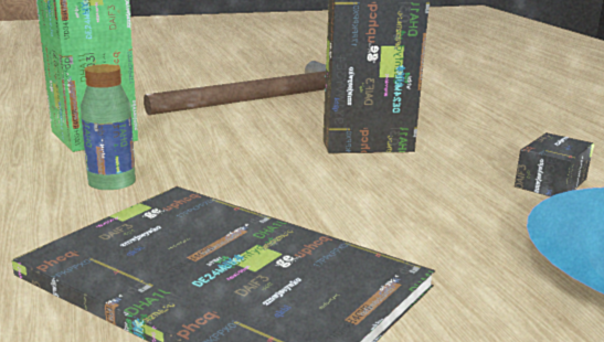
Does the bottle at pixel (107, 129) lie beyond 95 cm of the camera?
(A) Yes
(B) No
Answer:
B
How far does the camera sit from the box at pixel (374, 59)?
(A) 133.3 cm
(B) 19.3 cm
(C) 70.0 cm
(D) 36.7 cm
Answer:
C
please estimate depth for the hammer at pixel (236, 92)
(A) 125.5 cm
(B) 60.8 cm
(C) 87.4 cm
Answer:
C
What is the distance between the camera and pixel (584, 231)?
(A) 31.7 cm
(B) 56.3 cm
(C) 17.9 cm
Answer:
B
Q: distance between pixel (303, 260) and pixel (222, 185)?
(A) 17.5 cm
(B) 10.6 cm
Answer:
A
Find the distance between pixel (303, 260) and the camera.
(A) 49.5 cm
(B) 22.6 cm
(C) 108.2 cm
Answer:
A
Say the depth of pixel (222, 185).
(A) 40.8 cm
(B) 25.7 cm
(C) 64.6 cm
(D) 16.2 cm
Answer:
C
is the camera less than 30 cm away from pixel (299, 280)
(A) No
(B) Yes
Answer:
A
